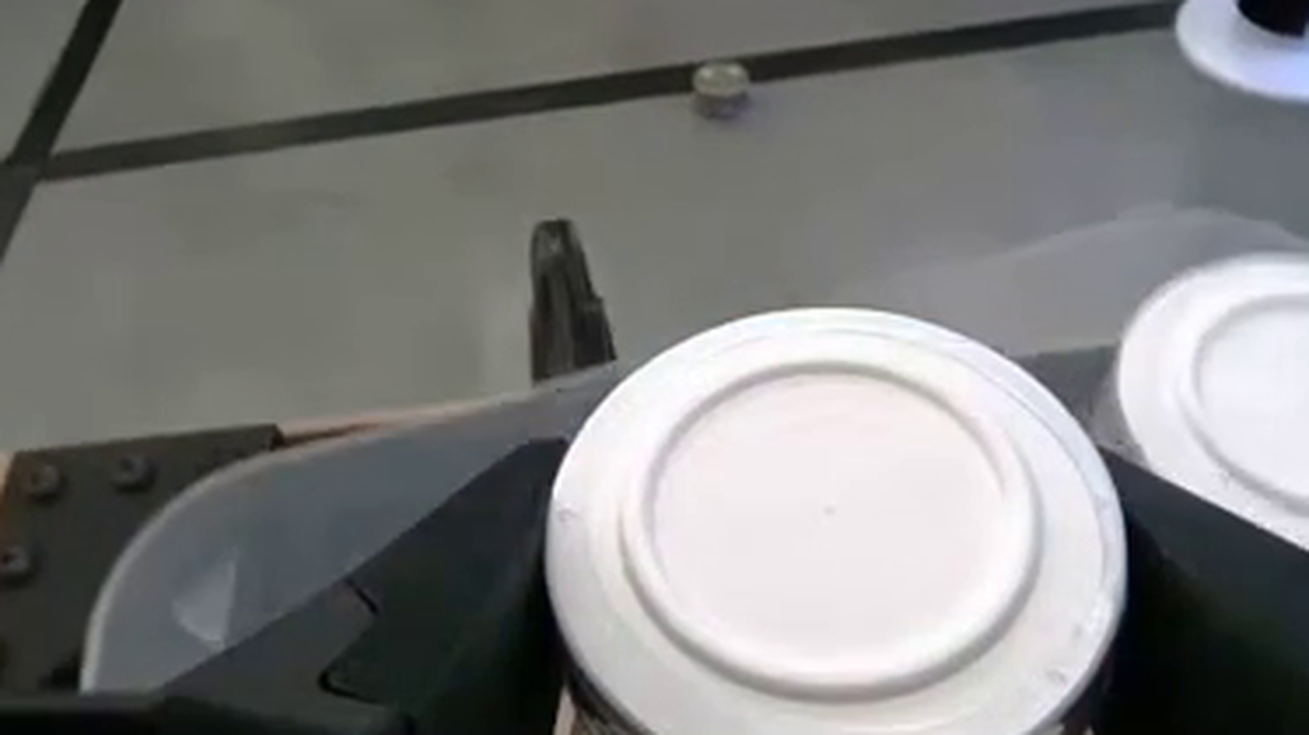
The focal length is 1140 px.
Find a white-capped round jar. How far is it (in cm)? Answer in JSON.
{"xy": [834, 547], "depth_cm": 8.6}
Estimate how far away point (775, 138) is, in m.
1.617
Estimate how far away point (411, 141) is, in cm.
169.0
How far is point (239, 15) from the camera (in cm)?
197.1
